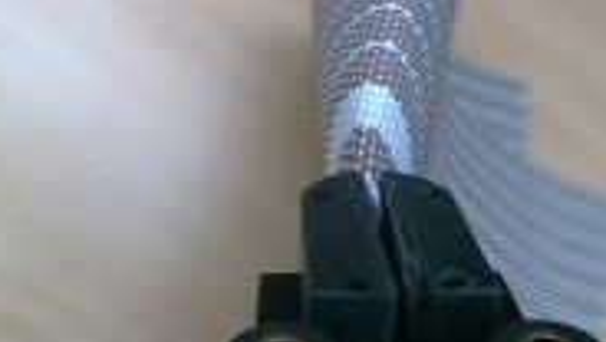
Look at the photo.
Tell me if point <594, 202> is nearer to the camera than 70 centimetres. Answer: yep
Quick one: depth of the striped woven placemat near <386, 18>? (Unit: centimeters) Answer: Depth: 17.8 centimetres.
Point <531, 228> and point <70, 320>: which is further from the camera? Answer: It would be point <531, 228>.
quick q: point <502, 320> farther from cam than point <110, 97>? Answer: nope
